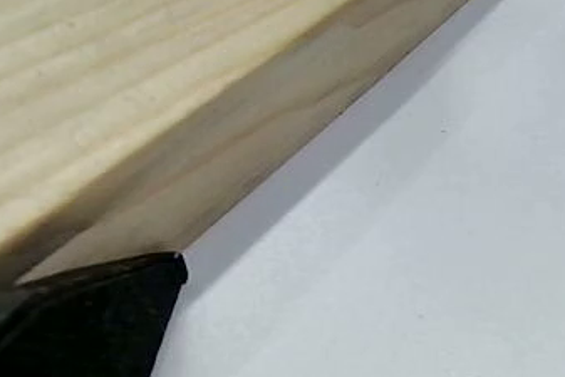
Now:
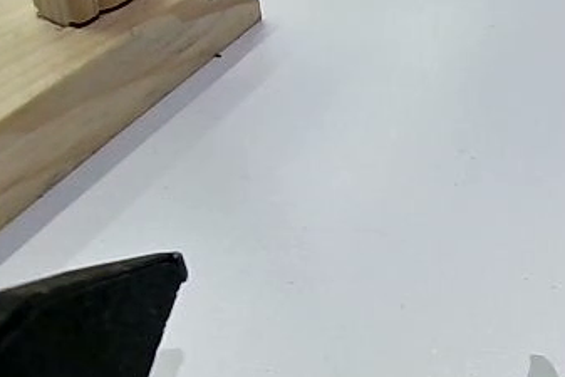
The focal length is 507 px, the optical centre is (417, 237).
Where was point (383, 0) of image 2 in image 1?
out of view
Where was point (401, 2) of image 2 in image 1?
out of view
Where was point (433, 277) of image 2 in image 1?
out of view
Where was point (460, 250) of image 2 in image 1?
out of view
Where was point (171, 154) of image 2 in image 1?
[466, 84]
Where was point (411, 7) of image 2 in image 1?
out of view
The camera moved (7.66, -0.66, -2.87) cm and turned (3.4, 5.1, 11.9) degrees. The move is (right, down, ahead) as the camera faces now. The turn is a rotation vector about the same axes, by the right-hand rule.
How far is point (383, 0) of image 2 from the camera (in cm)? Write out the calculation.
Match in image 1: out of view, so can't triangulate
Estimated depth: about 24.0 cm
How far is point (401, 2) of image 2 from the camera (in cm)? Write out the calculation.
Match in image 1: out of view, so can't triangulate
Estimated depth: about 24.0 cm
